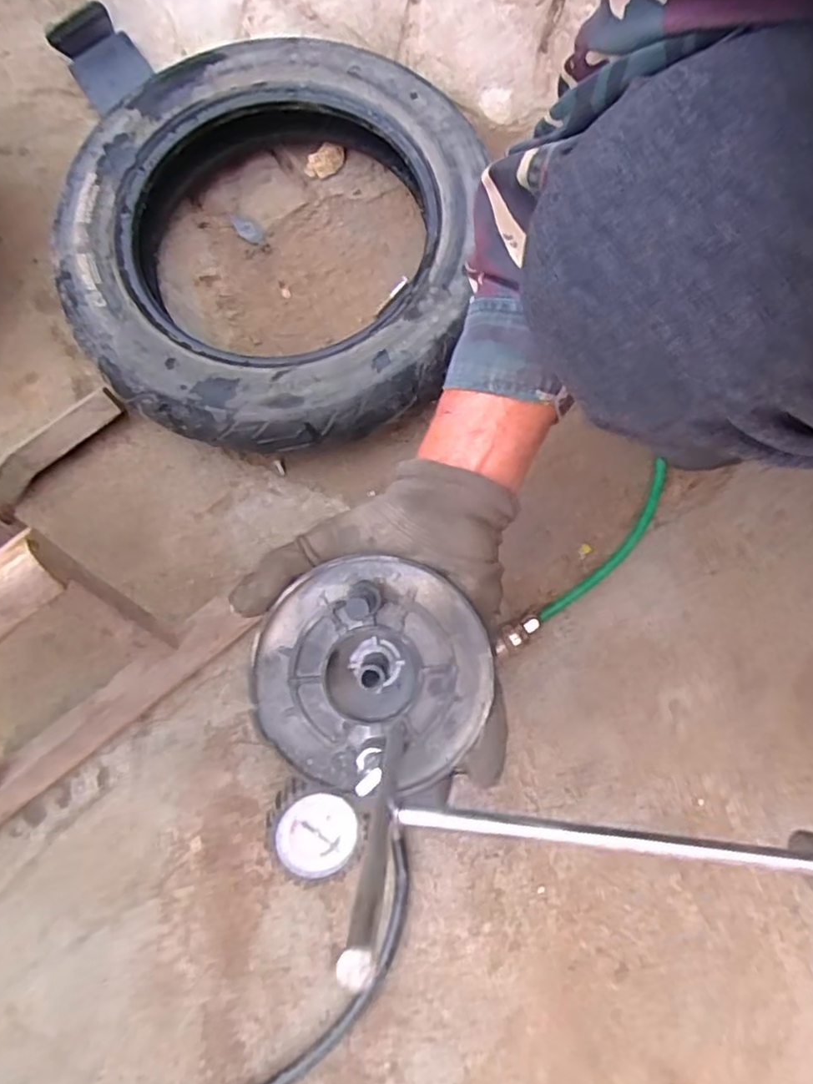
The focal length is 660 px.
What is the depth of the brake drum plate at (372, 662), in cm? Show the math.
Endpoints: (248, 678), (496, 678)
True size ≈ 13.8 cm
Apparent size = 496 − 248 = 248 px
Distance = focal length × true size ÷ apparent size = 660 × 13.8 ÷ 248 = 36.7 cm
